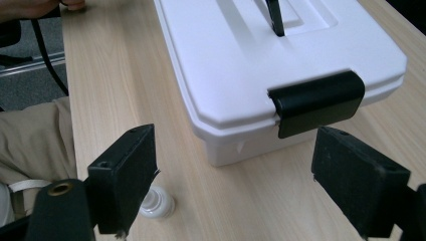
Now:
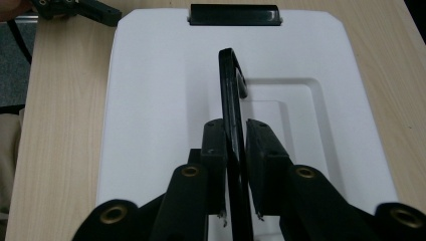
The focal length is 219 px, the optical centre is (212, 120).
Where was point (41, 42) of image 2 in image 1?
[68, 30]
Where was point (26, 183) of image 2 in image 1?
[82, 122]
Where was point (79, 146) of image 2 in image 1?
[118, 89]
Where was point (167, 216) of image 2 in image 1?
on the gripper
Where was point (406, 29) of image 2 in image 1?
out of view
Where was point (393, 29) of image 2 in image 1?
out of view
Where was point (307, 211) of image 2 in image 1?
on the gripper
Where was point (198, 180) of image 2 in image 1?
on the gripper
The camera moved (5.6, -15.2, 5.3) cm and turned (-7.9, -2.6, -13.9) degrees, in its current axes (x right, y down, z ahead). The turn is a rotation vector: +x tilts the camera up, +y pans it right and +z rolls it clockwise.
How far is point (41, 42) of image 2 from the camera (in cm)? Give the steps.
In image 1: (68, 30)
Lens distortion: small
Without the rotation = (68, 30) rotated by (7.9, 2.6, 13.9) degrees = (102, -38)
Disparity in y = -38 - 42 = -80 px
Pixels from centre = -38 - 120 = -158 px
Depth = (focal length * move down - pixels from centre * move ahead) / disparity = (219 * (-15.2) - (-158) * 5.3) / (-80) = (-3328.8 - (-837.4)) / (-80) = -2491.4 / (-80) = 31.1 cm
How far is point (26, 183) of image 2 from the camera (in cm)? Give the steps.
In image 1: (82, 122)
Lens distortion: small
Without the rotation = (82, 122) rotated by (7.9, 2.6, 13.9) degrees = (100, 62)
Disparity in y = 62 - 183 = -121 px
Pixels from centre = 62 - 120 = -58 px
Depth = (focal length * move down - pixels from centre * move ahead) / disparity = (219 * (-15.2) - (-58) * 5.3) / (-121) = (-3328.8 - (-307.4)) / (-121) = -3021.4 / (-121) = 25.0 cm
